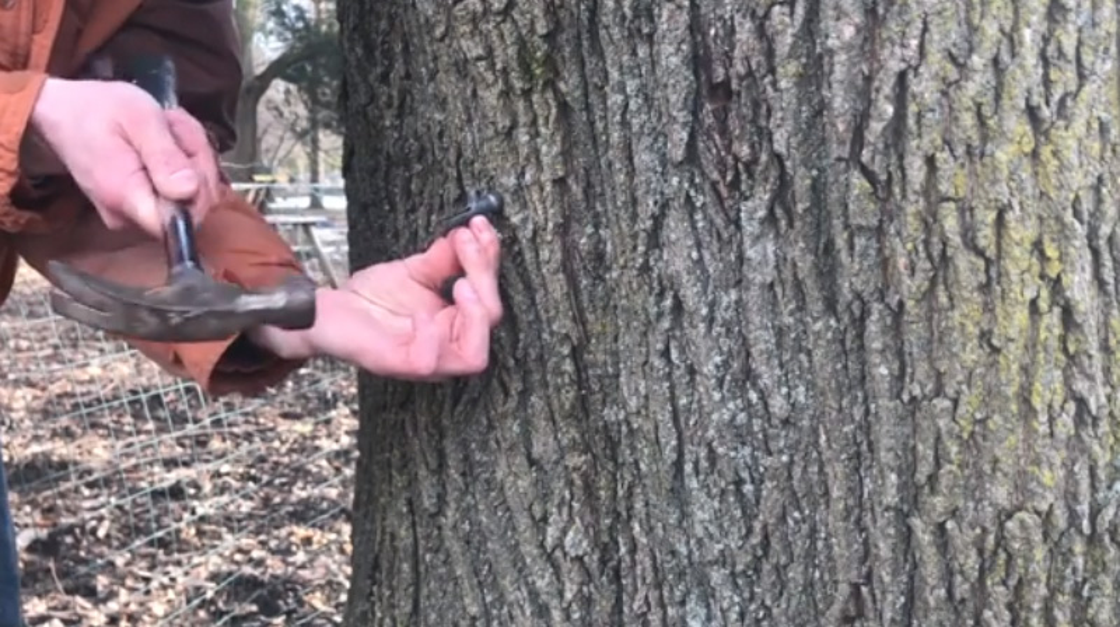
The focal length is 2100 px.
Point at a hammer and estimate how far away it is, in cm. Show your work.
Location: (185, 273)
Edges: (126, 72), (210, 340)
Size in pixels = sqrt((210 - 126)**2 + (340 - 72)**2) = 281 px
Actual size ~ 14.0 cm
Distance from the camera = focal length * actual size / size in pixels = 2100 * 14.0 / 281 = 104.6 cm
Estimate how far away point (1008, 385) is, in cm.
107.6
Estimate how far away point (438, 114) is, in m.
1.184
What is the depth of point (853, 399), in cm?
110.0
